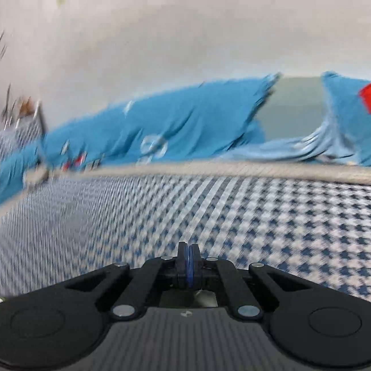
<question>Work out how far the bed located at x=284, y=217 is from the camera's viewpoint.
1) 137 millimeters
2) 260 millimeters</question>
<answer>2)</answer>
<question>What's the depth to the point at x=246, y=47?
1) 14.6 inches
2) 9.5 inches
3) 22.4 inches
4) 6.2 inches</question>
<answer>1)</answer>
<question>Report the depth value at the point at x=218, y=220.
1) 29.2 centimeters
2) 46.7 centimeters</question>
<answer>1)</answer>
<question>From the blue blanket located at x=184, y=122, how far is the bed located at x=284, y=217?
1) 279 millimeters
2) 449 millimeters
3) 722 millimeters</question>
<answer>1)</answer>
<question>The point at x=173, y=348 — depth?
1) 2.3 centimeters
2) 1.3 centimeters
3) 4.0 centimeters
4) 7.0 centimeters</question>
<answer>3)</answer>
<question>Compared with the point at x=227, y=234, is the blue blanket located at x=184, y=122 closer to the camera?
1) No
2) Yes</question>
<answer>1)</answer>
